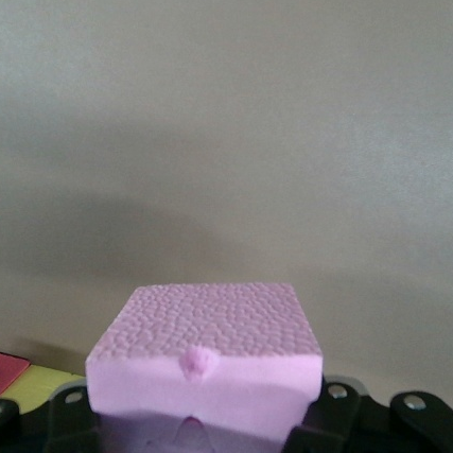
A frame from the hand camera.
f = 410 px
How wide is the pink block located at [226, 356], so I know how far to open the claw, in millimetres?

About 61 mm.

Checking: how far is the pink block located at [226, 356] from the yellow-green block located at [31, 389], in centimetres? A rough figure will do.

About 29 cm.

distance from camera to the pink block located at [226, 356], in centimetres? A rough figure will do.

About 10 cm.

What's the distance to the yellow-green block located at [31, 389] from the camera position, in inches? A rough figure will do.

About 12 in.

